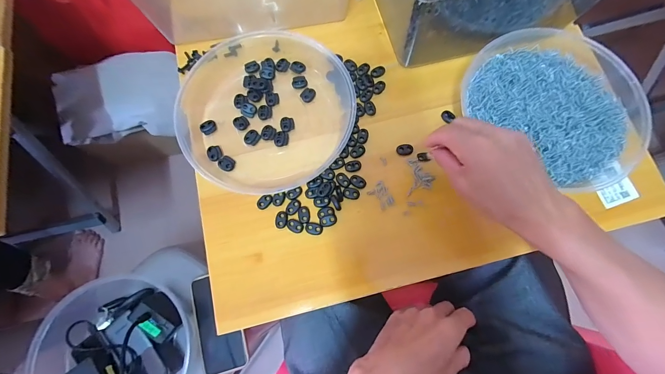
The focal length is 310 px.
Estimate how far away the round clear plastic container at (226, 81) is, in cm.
41.7
